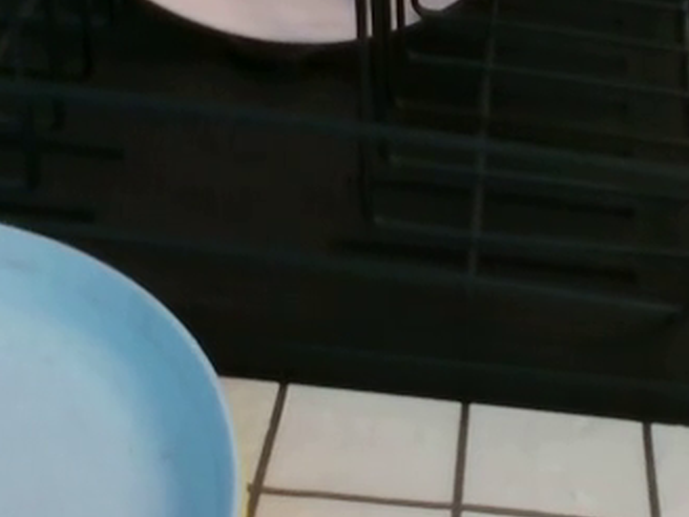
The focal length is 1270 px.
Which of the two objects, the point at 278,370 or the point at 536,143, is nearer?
the point at 278,370

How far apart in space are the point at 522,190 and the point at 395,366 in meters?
0.084

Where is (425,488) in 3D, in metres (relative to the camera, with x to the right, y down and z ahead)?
(0.021, 0.061, 0.333)

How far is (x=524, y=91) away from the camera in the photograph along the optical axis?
0.462 meters

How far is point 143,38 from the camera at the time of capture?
0.472 meters

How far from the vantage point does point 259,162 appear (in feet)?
1.350

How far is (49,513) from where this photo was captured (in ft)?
1.003

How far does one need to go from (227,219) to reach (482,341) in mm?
89

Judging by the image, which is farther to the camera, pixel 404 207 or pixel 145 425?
pixel 404 207

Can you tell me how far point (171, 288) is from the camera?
363mm

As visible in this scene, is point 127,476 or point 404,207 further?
point 404,207

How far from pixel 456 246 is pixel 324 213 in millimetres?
43

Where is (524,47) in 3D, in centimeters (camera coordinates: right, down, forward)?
(6.9, -8.1, 48.5)

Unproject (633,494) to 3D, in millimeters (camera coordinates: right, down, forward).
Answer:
(77, 64, 334)

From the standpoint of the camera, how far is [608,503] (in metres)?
0.331

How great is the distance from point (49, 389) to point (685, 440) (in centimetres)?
17.2

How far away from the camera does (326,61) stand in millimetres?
465

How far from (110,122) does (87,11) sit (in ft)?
0.203

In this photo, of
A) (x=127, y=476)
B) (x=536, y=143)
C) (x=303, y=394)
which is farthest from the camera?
(x=536, y=143)

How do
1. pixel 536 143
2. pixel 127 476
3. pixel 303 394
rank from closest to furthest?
pixel 127 476 < pixel 303 394 < pixel 536 143

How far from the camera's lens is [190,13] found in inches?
18.00

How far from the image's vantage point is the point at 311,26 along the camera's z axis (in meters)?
0.452

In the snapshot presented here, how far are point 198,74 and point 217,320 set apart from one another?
13.0 cm
